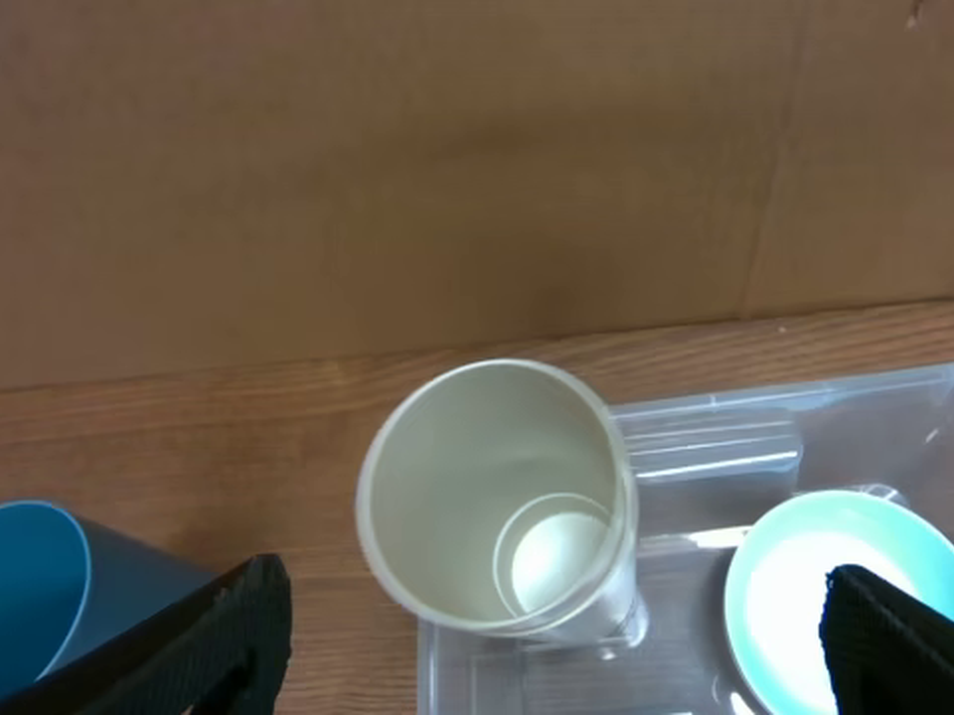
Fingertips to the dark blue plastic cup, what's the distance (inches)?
Looks like 14.0 in.

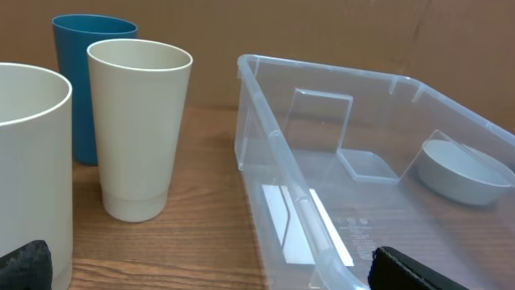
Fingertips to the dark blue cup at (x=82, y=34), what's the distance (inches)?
Looks like 11.3 in.

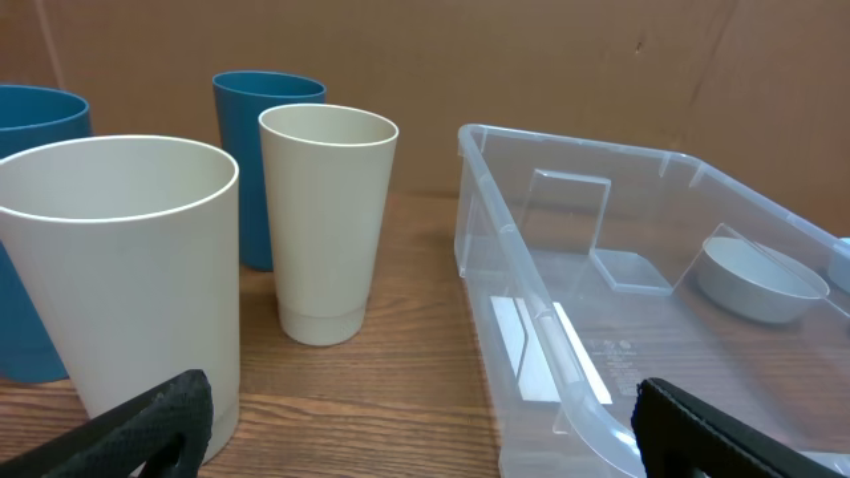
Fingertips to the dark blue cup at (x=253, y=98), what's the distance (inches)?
Looks like 11.3 in.

